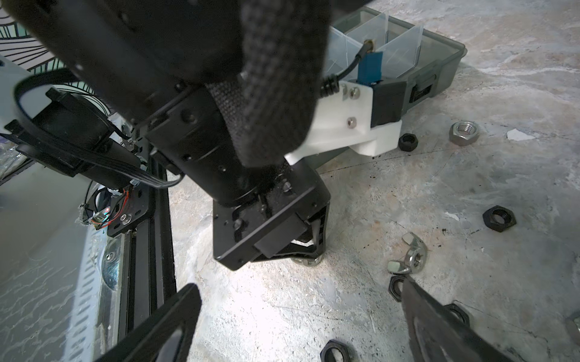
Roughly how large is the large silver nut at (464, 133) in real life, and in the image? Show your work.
Physical span ≈ 2.7 cm
Edges: (464, 120), (464, 145)
Span in the image = 145 - 120 = 25 px
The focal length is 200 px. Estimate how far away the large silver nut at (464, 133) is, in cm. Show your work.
Distance from the camera = focal length × physical span / span in the image = 200 × 2.7 / 25 = 21.6 cm
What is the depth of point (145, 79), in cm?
7.5
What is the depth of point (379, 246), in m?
0.194
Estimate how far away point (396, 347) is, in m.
0.156
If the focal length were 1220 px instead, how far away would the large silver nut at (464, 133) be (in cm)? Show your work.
Distance from the camera = focal length × physical span / span in the image = 1220 × 2.7 / 25 = 131.8 cm
